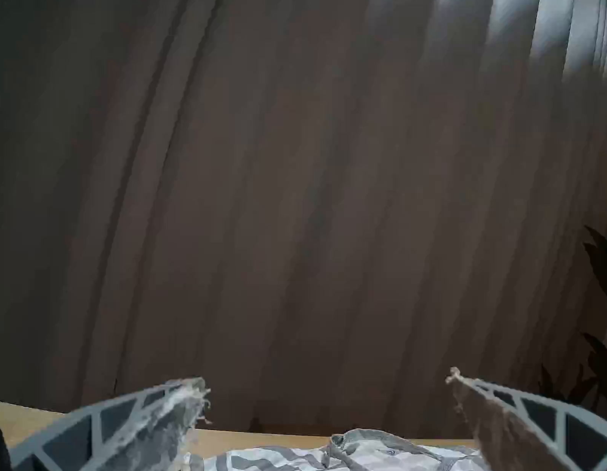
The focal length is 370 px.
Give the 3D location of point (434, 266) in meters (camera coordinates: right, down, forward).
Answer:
(0.453, 0.100, 1.242)

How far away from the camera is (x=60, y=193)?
2.731ft

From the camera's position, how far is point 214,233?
97.5 centimetres

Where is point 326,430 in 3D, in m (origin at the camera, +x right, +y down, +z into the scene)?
(0.069, 0.651, 1.160)

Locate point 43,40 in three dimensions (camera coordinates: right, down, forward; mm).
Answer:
(-599, -455, 792)

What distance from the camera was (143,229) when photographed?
89.3 centimetres

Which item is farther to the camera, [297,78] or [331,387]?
[331,387]

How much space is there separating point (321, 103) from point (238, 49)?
26.0 centimetres

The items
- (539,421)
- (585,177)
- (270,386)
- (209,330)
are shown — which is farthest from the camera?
(585,177)

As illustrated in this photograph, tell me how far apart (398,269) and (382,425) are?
571mm

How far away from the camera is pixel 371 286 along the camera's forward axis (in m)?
1.163

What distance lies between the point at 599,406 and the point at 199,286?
1.559 m

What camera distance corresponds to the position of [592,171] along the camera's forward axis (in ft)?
4.699

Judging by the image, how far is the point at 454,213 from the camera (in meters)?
1.235

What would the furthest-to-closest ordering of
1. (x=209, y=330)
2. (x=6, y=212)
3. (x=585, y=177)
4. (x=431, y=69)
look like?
(x=585, y=177), (x=431, y=69), (x=209, y=330), (x=6, y=212)

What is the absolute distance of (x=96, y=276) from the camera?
86.4 centimetres

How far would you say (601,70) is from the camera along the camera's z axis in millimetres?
1416

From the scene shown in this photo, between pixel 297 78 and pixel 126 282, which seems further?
pixel 297 78

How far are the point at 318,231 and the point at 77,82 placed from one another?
70.5cm

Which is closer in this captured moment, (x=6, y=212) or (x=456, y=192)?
(x=6, y=212)

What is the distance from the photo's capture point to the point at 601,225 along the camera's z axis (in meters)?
1.489

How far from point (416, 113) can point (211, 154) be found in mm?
651

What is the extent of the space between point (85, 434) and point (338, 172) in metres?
1.065
